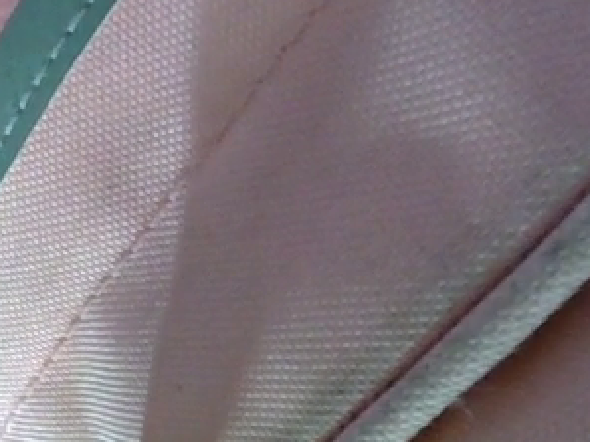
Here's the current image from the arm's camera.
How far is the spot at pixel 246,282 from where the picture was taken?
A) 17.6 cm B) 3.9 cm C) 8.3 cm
C) 8.3 cm
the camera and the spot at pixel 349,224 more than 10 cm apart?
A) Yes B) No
B) No
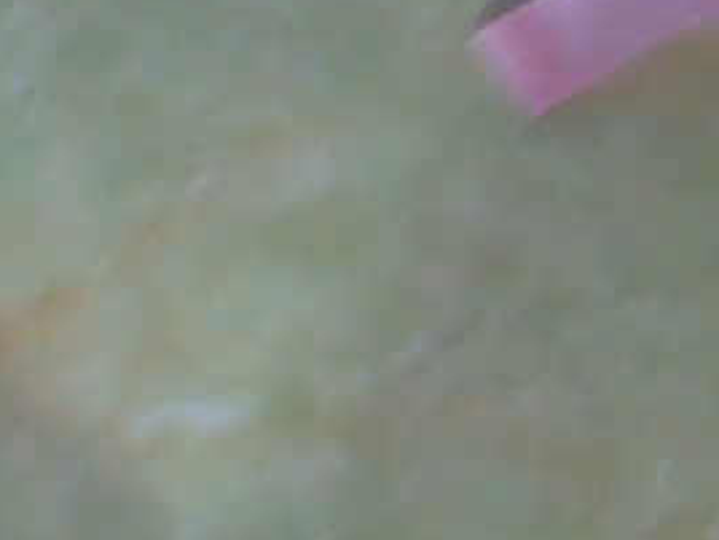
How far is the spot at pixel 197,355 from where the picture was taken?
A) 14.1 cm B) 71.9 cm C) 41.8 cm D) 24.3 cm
D) 24.3 cm
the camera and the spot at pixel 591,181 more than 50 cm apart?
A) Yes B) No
B) No
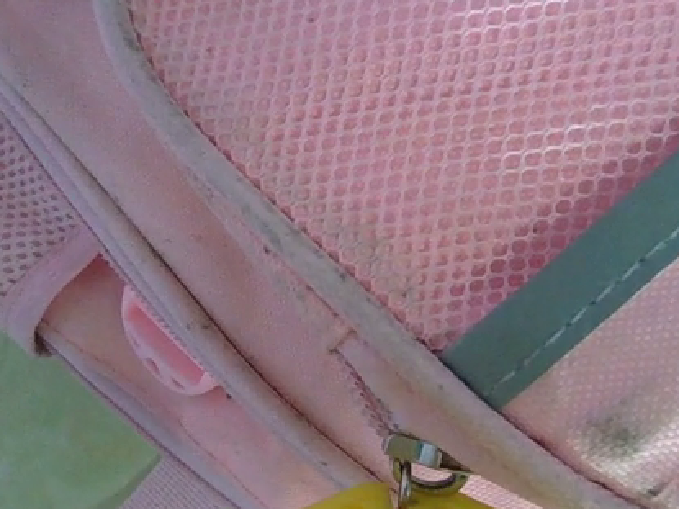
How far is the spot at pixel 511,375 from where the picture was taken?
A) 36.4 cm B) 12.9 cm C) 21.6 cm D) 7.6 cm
D) 7.6 cm
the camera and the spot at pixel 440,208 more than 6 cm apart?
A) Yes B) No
A) Yes
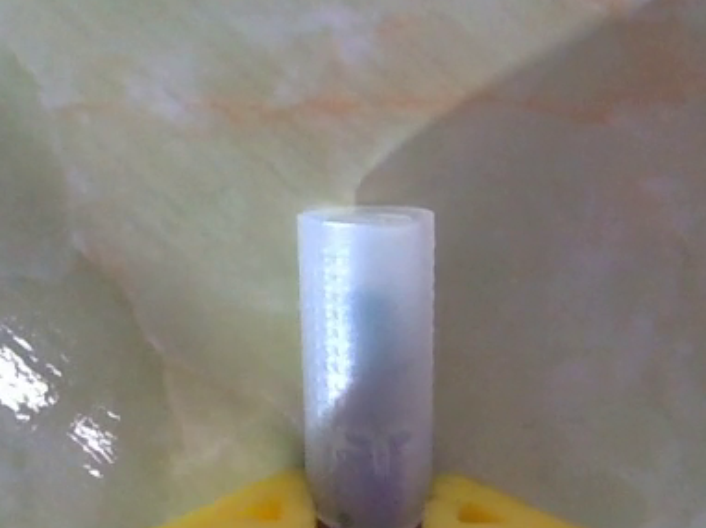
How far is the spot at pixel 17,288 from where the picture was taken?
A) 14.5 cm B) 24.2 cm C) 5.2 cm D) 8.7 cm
D) 8.7 cm
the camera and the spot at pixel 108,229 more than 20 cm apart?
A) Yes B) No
B) No
